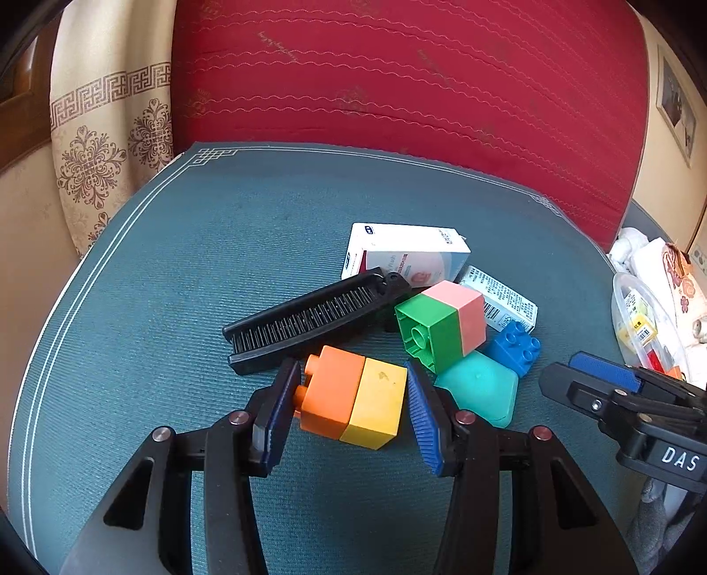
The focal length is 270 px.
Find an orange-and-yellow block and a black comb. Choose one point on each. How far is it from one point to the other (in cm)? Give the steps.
Orange-and-yellow block: at (352, 398), depth ≈ 10.0 cm
Black comb: at (295, 328), depth ≈ 13.0 cm
Gap across the image ≈ 3.6 cm
Depth gap = 13.0 - 10.0 = 3.0 cm
Straight-line distance = sqrt(gap across the image^2 + depth gap^2) = sqrt(3.6^2 + 3.0^2) = 4.7 cm
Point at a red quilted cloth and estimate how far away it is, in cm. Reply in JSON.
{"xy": [467, 104], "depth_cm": 43.8}
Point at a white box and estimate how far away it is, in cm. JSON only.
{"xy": [428, 256], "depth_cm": 15.5}
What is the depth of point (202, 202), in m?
0.241
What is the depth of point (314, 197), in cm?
27.2
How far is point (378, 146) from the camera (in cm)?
48.9
